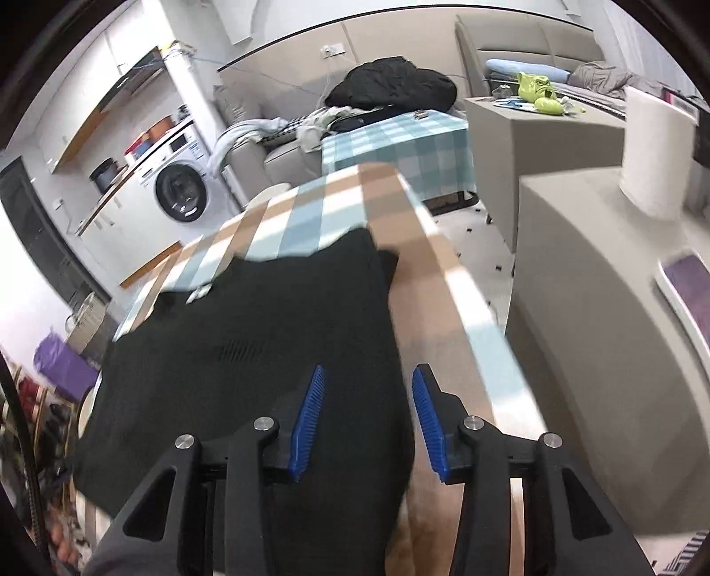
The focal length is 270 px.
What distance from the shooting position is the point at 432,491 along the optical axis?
14.3cm

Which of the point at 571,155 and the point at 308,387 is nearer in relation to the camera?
the point at 308,387

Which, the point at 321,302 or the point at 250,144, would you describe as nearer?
the point at 321,302

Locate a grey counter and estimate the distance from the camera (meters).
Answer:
[590,319], 0.192 meters

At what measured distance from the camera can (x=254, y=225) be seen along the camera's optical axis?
0.530 meters

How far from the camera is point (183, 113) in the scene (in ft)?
5.145

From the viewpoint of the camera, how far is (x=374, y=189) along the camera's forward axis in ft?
1.484

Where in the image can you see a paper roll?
[655,151]

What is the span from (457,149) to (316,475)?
3.857ft

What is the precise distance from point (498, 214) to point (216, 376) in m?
0.884

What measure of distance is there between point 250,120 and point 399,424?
2.265 m

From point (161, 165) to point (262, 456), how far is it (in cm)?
266.6

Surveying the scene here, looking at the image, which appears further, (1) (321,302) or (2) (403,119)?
(2) (403,119)

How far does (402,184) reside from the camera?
435 mm

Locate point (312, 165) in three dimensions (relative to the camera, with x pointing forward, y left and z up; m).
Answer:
(1.740, 0.370, 0.956)

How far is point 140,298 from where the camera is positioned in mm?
542

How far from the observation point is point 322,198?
1.618 ft

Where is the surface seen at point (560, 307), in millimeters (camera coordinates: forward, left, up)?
(250, -219, -7)

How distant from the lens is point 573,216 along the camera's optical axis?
0.626ft
